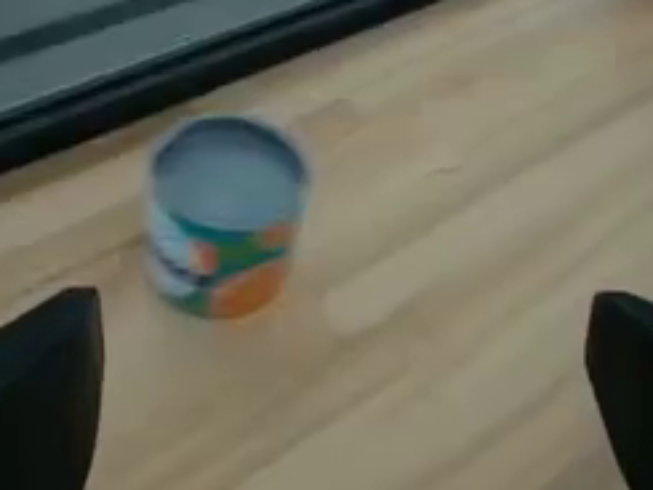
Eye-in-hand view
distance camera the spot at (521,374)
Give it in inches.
15 inches.
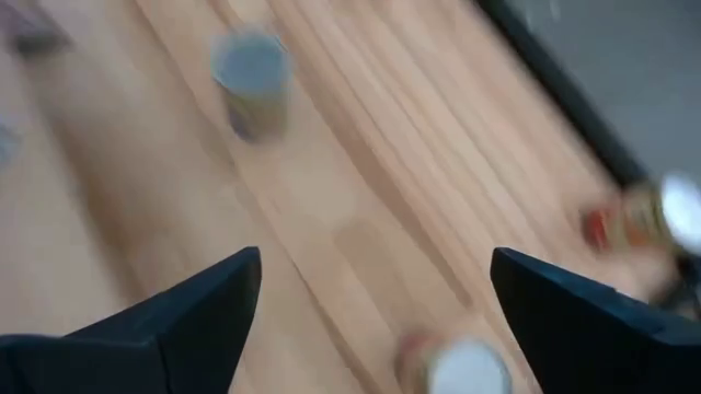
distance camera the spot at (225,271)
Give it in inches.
3 inches.
